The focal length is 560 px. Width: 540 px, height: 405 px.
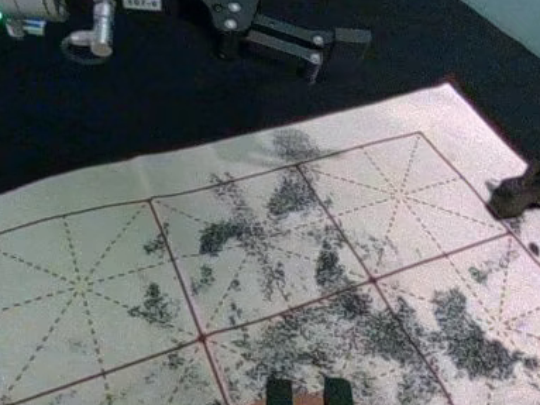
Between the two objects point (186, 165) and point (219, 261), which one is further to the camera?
point (186, 165)

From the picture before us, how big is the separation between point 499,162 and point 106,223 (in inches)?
10.22

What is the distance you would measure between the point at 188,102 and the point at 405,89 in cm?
16.6

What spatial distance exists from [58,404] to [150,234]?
10.3 centimetres

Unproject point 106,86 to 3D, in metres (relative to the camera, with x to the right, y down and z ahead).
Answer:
(-0.119, -0.084, 0.408)

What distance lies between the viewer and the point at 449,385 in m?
0.263

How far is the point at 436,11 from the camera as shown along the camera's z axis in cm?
51.8

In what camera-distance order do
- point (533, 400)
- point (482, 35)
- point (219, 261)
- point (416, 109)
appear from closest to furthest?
point (533, 400) < point (219, 261) < point (416, 109) < point (482, 35)

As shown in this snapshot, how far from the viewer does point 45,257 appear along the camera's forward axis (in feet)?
0.992

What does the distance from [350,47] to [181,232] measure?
5.46 inches

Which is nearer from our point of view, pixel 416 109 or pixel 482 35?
pixel 416 109

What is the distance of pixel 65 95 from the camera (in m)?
0.398

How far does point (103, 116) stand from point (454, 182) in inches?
9.48

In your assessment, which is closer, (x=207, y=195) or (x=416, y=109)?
(x=207, y=195)

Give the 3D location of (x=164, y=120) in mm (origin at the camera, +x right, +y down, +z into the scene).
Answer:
(-73, -56, 387)

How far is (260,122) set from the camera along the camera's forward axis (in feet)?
1.289

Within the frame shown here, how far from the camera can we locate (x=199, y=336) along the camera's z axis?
0.904 feet

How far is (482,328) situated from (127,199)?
0.700 feet

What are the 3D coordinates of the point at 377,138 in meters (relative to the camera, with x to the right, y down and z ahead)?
(0.075, -0.044, 0.388)

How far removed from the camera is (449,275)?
309 mm

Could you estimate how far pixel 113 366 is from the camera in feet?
0.862

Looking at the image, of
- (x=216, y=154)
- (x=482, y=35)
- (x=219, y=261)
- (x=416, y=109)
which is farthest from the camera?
(x=482, y=35)

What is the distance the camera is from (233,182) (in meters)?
0.351
